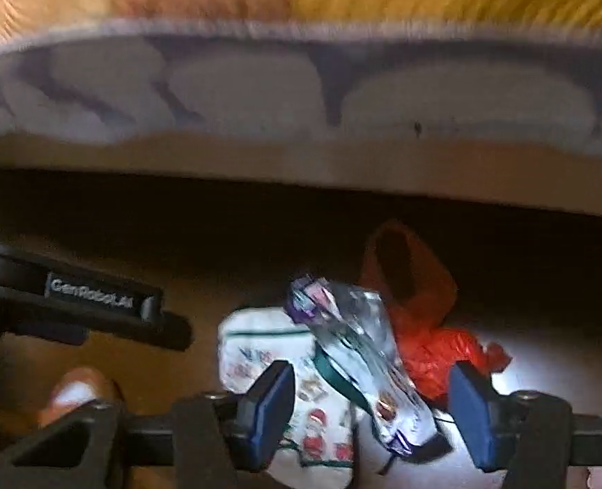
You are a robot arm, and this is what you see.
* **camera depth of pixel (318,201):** 58.3 cm
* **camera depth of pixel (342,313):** 42.4 cm
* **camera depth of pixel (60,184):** 80.2 cm
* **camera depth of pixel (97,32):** 26.3 cm
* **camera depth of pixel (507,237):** 47.8 cm
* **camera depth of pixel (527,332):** 43.4 cm
